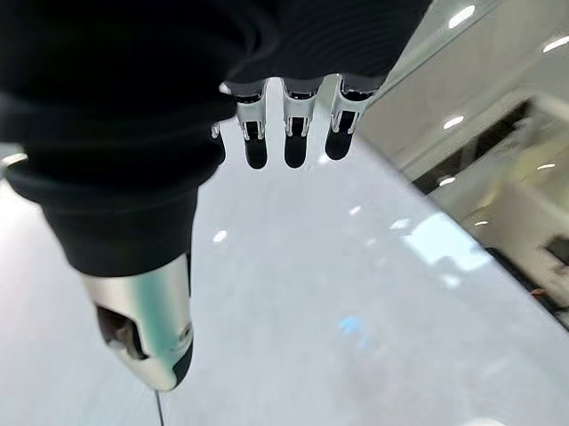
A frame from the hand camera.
**I want the one farther from the camera, the surface at column 472, row 304 or the surface at column 214, row 161.**
The surface at column 472, row 304

**What's the distance from my viewpoint to the surface at column 205, row 126?**
About 62 mm

**Range to the surface at column 325, row 54?**
About 75 mm

**Let me know the depth of the surface at column 525, row 320.**
About 402 mm

**What depth does the camera see the surface at column 540, row 310 at?**
About 400 mm

**So how far away from us is the surface at column 341, row 82 in this picture?**
About 119 mm

